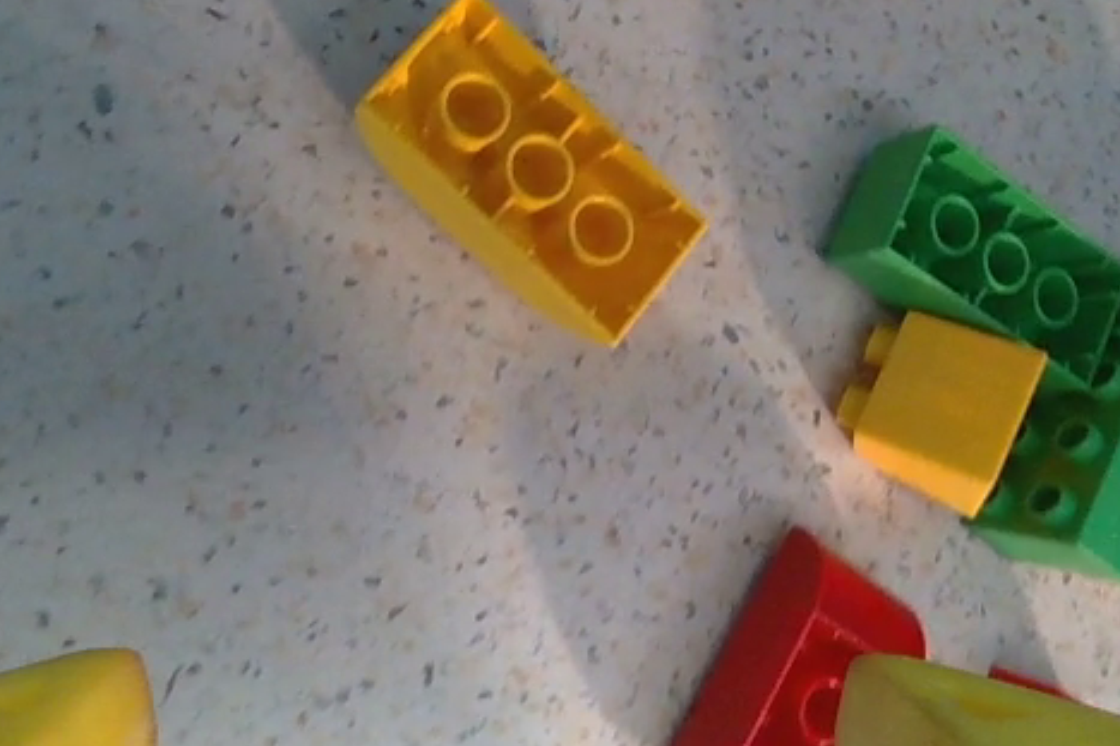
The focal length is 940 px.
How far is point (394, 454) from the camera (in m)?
0.183
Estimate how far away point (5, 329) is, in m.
0.163
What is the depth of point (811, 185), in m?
0.215
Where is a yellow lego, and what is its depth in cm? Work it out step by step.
Position in the image: (531, 166)
Edge pixels: (405, 54), (651, 300)
Apparent span = √((651 − 405)² + (300 − 54)²) = 348 px
Physical span ≈ 6.3 cm
Depth = focal length × physical span ÷ apparent span = 940 × 6.3 ÷ 348 = 17.0 cm
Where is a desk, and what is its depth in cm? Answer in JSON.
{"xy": [73, 387], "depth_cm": 16.6}
